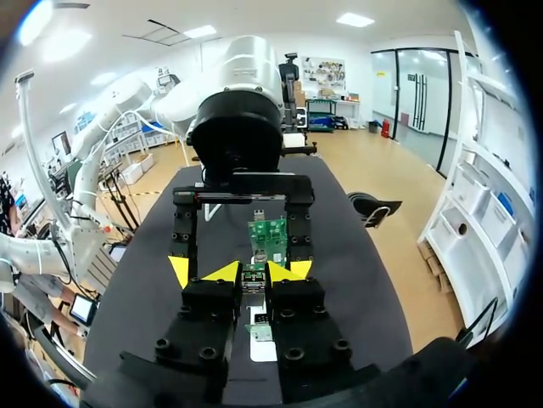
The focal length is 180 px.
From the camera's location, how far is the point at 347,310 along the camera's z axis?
25.3cm

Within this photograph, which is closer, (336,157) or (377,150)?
(336,157)

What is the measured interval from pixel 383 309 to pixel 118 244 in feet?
4.749

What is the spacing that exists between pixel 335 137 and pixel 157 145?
4296mm

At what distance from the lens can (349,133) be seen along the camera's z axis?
10.881 ft

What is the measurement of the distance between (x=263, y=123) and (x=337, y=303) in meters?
0.326

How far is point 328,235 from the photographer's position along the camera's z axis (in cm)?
41.5

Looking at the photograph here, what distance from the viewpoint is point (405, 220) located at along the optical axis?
128.7cm

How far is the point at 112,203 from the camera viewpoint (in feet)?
6.899

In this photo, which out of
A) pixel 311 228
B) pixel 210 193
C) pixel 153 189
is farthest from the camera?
pixel 153 189

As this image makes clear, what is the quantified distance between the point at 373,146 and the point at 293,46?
8.418 feet

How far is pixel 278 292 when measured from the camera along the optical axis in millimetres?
74

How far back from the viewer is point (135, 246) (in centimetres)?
42.3

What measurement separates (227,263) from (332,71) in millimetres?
4185

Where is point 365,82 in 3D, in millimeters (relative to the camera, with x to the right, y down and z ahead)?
(2460, -2721, 2998)

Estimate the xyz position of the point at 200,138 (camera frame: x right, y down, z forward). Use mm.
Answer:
(-41, -42, 114)

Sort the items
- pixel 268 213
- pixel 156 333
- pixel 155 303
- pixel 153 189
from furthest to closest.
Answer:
pixel 153 189 → pixel 268 213 → pixel 155 303 → pixel 156 333

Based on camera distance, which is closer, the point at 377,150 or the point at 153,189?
the point at 153,189

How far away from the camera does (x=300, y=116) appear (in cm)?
296.9

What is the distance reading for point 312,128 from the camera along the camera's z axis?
3324 millimetres

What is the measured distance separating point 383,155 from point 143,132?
5.383m

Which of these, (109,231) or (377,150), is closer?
(109,231)

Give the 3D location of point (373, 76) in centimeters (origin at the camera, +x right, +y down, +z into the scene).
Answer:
(271.0, -289.5, 288.6)
